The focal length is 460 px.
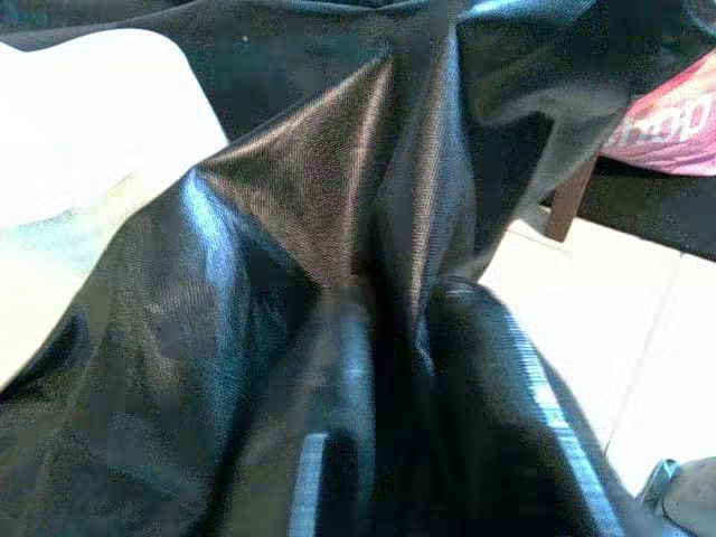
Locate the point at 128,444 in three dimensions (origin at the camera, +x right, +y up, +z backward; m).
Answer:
(-0.040, -0.030, -0.078)

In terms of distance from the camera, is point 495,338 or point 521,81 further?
point 521,81

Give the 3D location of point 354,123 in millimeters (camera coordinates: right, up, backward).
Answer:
(-2, 33, -105)

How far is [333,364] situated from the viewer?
0.066 meters

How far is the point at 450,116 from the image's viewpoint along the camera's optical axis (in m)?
0.092

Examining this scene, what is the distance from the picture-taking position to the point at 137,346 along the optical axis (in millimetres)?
86

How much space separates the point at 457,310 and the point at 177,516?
0.054 m

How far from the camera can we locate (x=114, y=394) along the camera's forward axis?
0.271 feet

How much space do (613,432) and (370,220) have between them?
696 mm

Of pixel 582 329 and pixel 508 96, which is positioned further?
pixel 582 329

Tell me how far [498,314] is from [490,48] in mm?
57

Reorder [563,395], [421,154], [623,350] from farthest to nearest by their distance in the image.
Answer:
[623,350], [421,154], [563,395]

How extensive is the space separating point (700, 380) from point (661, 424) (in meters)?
0.094

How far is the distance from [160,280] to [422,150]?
5.8 centimetres

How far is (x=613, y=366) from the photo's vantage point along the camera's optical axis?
0.699 m

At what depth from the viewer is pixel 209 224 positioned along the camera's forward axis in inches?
4.04

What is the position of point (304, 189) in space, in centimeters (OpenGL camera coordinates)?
(-1.4, 1.9, -11.1)

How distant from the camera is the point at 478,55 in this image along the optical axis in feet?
0.310

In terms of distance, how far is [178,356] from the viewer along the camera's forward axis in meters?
0.084

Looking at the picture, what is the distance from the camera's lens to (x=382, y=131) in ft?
0.340

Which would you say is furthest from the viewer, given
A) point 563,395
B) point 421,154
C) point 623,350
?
point 623,350

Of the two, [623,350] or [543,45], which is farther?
[623,350]

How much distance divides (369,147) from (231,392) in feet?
0.199
